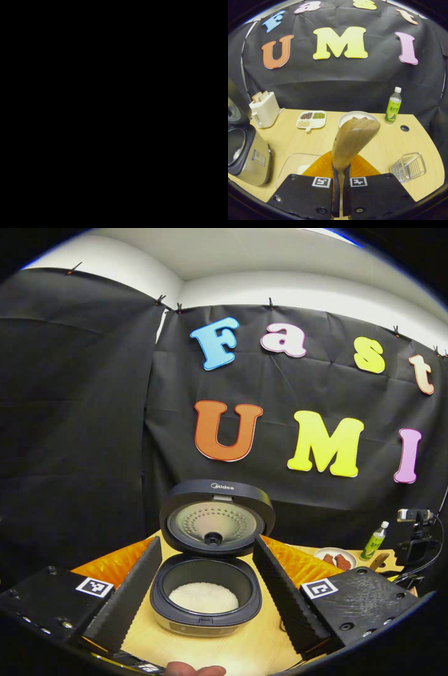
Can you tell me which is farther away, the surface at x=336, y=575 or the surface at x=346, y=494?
surface at x=346, y=494
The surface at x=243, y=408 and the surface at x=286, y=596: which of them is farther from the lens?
surface at x=243, y=408
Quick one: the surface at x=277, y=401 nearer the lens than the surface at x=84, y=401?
No
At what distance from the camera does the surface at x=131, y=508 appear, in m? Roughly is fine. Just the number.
0.88
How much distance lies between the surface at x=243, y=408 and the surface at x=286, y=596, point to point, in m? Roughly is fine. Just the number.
0.85
